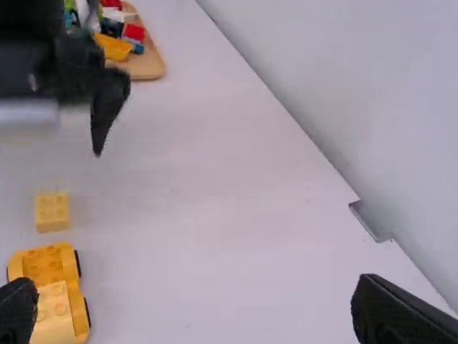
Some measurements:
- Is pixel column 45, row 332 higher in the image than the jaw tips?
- No
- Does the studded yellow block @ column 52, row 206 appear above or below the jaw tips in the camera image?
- Above
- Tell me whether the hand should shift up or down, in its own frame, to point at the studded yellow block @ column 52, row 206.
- Down
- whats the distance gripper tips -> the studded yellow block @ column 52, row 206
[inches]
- About 11.5 inches
